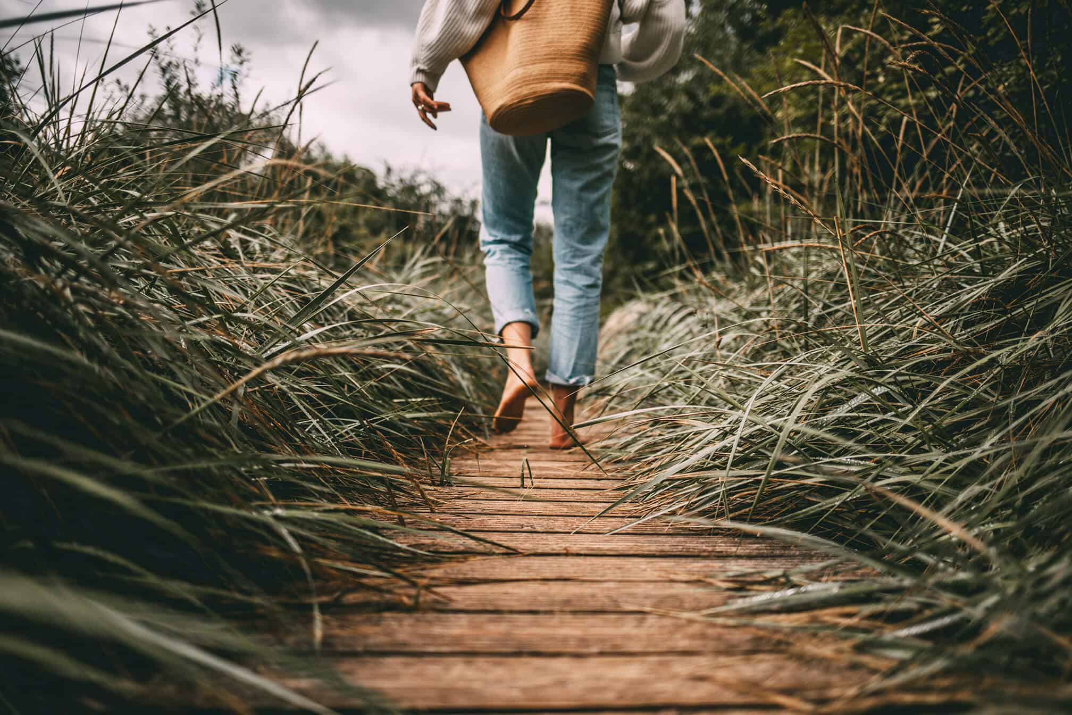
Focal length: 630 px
Depth-wise, which is further back, the point at (524, 65) or the point at (0, 557)?
The point at (524, 65)

Looking at this photo, what's the depth of the light blue jeans?
5.5 ft

Estimate how far from the lens the point at (568, 229) is.
5.5 ft

Less than 10 ft between the lens and the point at (450, 37)? Return a boolean.
True

